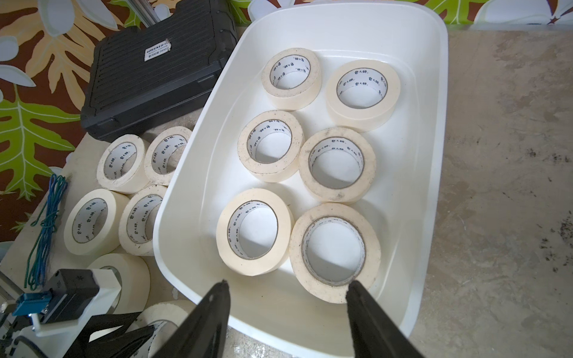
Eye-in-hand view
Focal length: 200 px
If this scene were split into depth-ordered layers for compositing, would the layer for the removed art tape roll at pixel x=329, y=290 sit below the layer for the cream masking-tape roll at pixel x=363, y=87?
No
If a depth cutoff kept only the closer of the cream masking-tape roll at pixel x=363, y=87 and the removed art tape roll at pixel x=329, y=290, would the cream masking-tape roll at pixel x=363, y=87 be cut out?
Yes
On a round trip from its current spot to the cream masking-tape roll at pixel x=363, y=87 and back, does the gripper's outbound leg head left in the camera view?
No
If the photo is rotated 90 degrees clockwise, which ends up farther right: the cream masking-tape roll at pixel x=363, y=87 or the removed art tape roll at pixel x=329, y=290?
The cream masking-tape roll
